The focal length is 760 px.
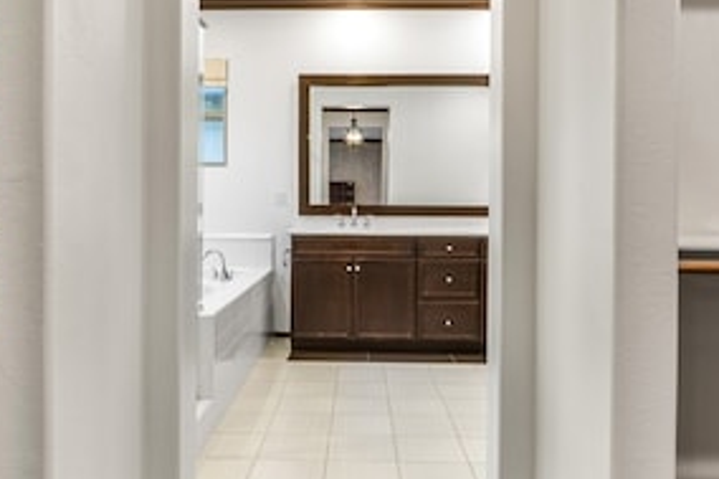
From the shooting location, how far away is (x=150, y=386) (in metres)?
2.06

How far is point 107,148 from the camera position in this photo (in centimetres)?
170

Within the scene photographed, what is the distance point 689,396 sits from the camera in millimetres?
2019

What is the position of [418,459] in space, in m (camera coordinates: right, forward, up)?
(0.25, 3.26, -0.94)

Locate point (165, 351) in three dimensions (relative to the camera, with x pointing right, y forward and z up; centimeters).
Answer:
(-53, 206, -30)

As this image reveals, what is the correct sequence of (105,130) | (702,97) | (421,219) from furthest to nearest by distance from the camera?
(421,219), (702,97), (105,130)

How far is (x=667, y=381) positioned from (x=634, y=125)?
1.48 feet

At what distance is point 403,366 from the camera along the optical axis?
5150mm

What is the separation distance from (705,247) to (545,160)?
1.38 ft

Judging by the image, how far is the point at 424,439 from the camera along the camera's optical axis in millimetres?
3554

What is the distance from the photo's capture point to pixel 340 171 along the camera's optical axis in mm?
5938

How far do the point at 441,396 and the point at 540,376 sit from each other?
2448 millimetres

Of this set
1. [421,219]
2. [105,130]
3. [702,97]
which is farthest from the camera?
[421,219]

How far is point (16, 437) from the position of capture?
1380 millimetres

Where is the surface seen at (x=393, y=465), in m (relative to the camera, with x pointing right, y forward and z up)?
(0.14, 3.19, -0.94)

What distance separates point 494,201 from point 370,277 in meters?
3.32

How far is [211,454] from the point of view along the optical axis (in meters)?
3.28

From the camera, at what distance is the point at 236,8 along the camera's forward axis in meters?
5.90

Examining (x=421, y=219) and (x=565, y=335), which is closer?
(x=565, y=335)

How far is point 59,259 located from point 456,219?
466 cm

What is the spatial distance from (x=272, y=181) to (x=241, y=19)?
1281mm

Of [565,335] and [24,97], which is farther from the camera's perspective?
[565,335]
